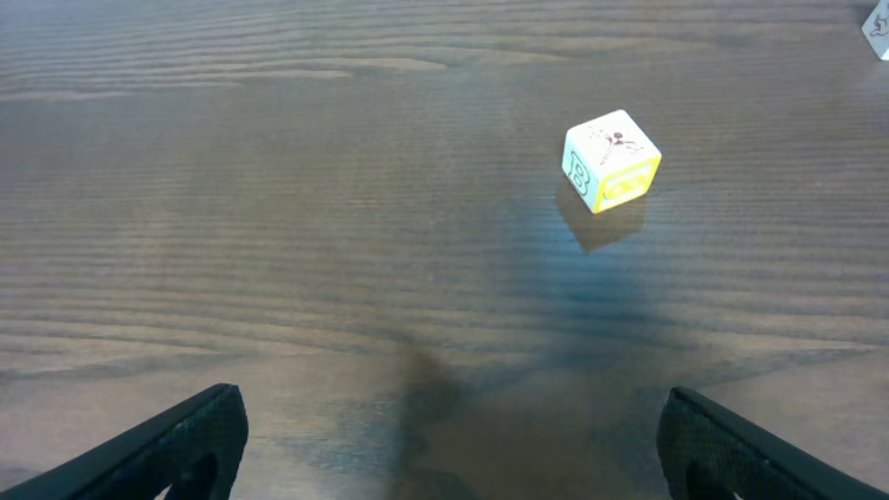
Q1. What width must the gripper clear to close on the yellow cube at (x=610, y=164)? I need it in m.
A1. It's about 0.039 meters across.

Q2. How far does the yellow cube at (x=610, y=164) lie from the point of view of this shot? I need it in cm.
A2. Looks like 19.3 centimeters.

